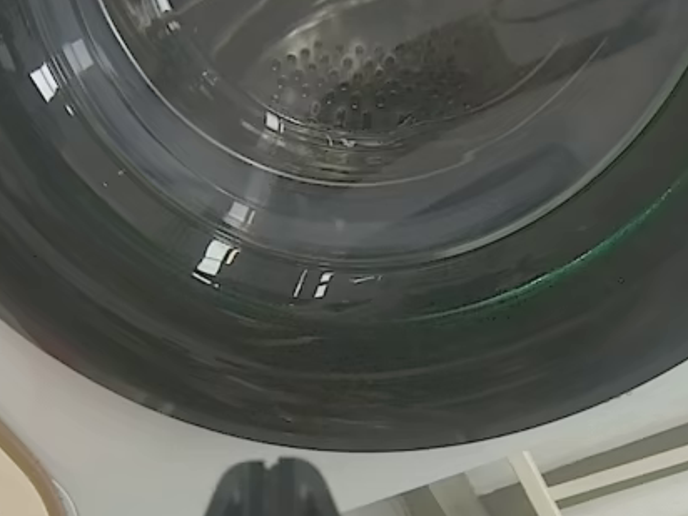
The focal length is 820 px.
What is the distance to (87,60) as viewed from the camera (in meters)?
0.438

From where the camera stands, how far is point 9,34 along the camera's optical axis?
42.3 centimetres

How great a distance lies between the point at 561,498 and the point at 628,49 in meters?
1.517

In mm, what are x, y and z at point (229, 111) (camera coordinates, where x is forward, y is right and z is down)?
(466, -64, -80)

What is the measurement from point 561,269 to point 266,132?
0.582 ft

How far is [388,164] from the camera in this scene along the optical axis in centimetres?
46.8

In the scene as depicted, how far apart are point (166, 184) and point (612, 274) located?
0.795 feet

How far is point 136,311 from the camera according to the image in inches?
17.89

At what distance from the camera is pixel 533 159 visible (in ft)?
1.469

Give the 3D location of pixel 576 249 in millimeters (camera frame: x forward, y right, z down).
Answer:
(441, 120, -3)

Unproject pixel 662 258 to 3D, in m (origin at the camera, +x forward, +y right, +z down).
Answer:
(0.418, 0.156, 0.002)

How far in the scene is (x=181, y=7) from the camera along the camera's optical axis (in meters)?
0.435

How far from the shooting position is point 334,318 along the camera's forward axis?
467 mm

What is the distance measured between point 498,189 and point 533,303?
0.063 m

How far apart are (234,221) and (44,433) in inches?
7.72

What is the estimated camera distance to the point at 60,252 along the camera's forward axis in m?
0.448

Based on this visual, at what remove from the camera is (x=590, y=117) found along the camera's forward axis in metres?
0.434

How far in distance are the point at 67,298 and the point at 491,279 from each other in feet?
0.773
